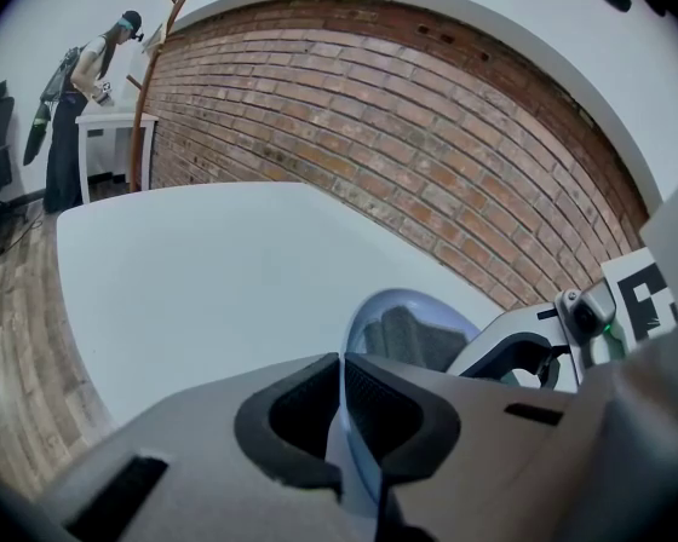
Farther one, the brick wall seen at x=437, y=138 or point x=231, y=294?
the brick wall seen at x=437, y=138
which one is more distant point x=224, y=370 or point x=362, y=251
point x=362, y=251
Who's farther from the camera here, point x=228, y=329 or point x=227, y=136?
point x=227, y=136
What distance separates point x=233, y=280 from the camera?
16.7 centimeters
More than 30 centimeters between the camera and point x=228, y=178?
yep
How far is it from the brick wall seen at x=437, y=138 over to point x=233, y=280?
57.7 centimeters
